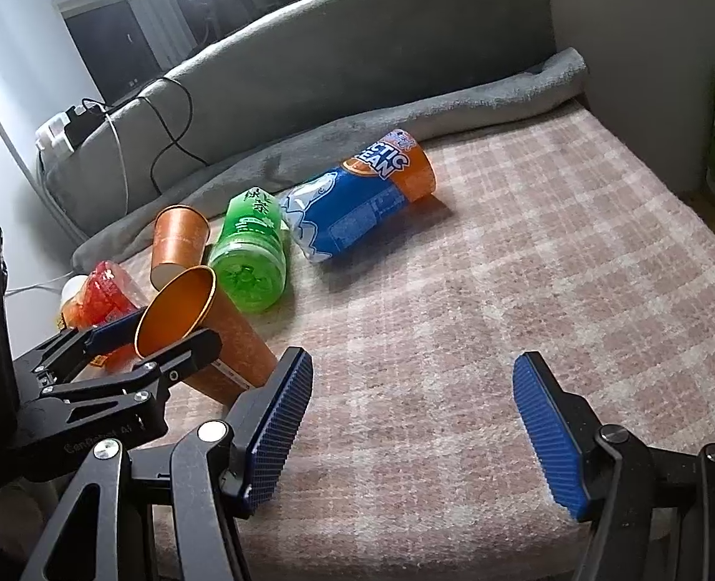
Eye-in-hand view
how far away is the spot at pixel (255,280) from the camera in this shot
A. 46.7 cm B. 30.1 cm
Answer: B.
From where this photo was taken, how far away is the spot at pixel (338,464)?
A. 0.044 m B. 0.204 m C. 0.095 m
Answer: B.
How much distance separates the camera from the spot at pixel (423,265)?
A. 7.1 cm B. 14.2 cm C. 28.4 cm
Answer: C.
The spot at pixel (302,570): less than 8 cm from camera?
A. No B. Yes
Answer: A.
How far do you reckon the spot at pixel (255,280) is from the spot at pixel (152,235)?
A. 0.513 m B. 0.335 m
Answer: B.
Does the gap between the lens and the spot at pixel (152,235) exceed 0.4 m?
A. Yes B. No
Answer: A.
